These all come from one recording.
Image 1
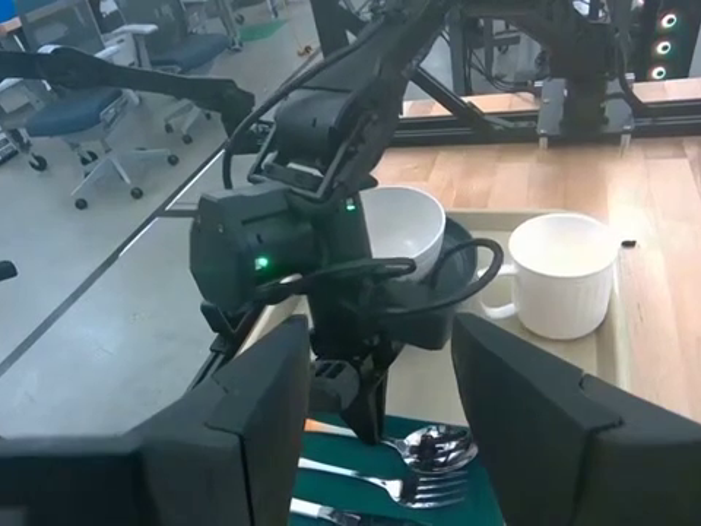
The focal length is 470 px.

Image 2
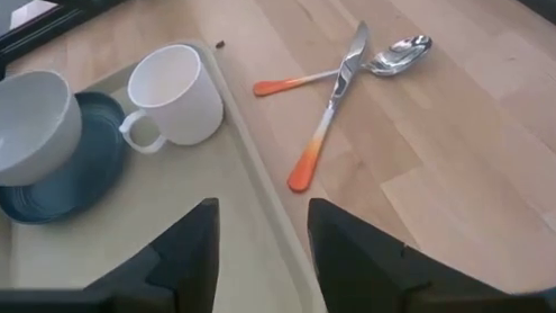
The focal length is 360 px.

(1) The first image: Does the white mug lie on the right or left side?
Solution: right
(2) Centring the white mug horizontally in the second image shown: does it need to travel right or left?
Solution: right
